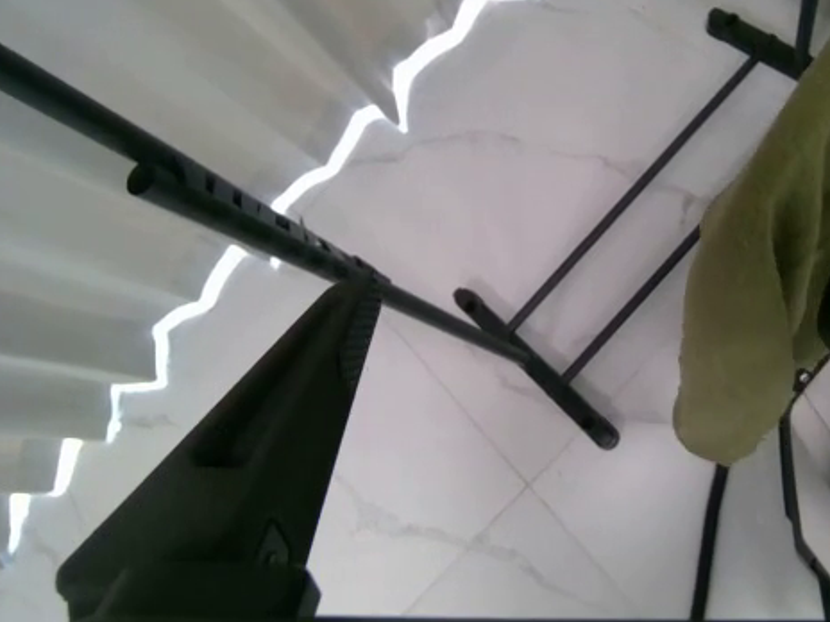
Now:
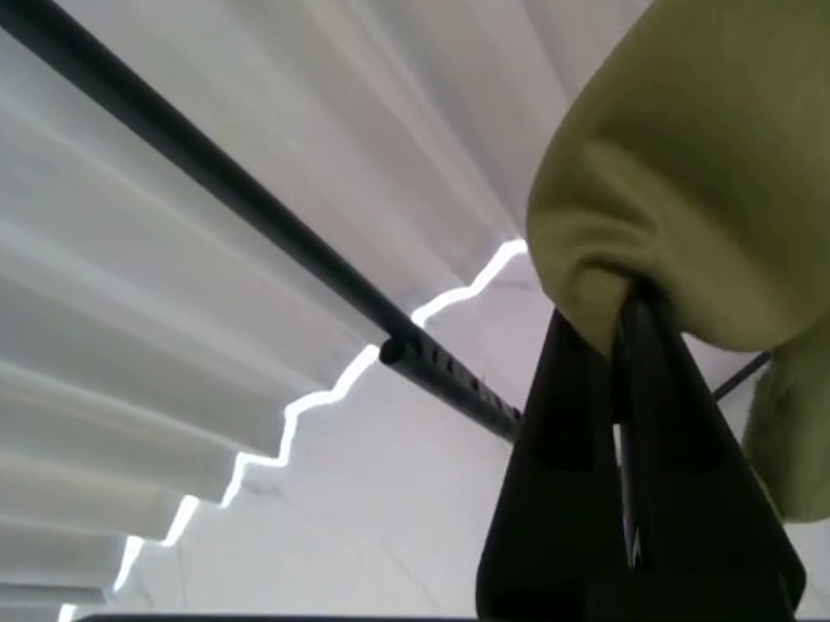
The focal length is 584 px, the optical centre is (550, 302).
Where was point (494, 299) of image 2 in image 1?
[357, 178]
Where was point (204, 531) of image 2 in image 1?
[95, 473]
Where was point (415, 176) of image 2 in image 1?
[227, 39]
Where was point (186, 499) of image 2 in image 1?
[67, 442]
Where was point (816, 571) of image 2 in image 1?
hidden
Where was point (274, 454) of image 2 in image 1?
[151, 378]
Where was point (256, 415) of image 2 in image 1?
[123, 341]
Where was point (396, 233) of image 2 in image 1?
[223, 112]
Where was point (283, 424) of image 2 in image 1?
[153, 345]
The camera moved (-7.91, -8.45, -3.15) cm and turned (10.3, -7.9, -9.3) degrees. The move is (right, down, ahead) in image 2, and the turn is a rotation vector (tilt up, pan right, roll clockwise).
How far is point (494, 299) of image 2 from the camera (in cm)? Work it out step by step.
In image 1: (357, 178)
Lens distortion: small
Without the rotation = (357, 178) rotated by (-10.3, 7.9, 9.3) degrees = (459, 265)
Shift in x = 459 - 494 = -35 px
Pixels from centre = 459 - 550 = -91 px
Depth = (focal length * move right - pixels from centre * move ahead) / shift = (584 * (-7.91) - (-91) * (-3.15)) / (-35) = (-4619.44 - 286.65) / (-35) = -4906.09 / (-35) = 140.2 cm
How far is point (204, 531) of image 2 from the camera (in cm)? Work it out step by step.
In image 1: (95, 473)
Lens distortion: too large to triangulate
Estimated depth ≈ 135.3 cm
